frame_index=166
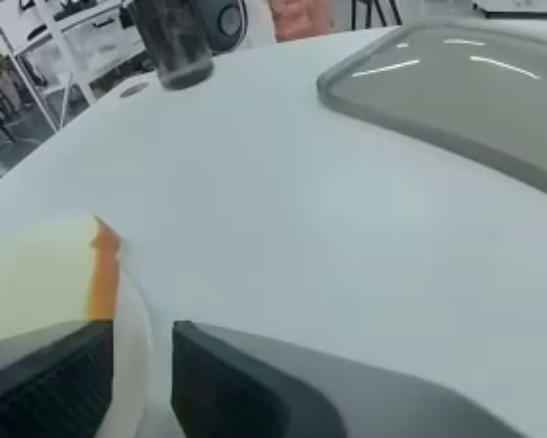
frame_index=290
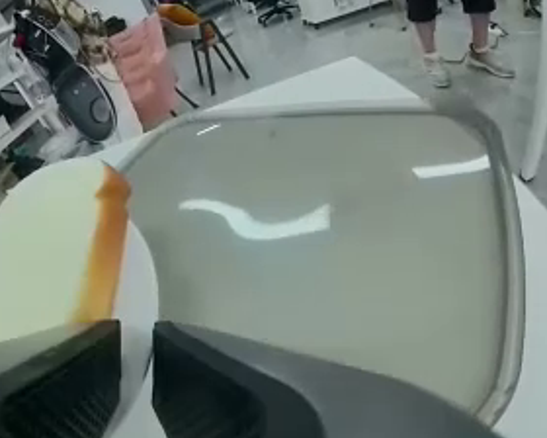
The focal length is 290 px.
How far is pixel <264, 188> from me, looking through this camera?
About 25.0 cm

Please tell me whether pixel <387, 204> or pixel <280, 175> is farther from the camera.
Pixel <280, 175>

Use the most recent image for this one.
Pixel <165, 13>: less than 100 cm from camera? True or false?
False

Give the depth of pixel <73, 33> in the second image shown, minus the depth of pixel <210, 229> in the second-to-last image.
90.1 cm

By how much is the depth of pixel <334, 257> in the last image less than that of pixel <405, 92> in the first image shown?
5.5 cm

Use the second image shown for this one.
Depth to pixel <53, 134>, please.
About 272.5 cm

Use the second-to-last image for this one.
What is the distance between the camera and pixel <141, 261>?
About 17.1 cm

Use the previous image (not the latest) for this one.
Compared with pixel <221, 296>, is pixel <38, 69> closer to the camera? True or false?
False

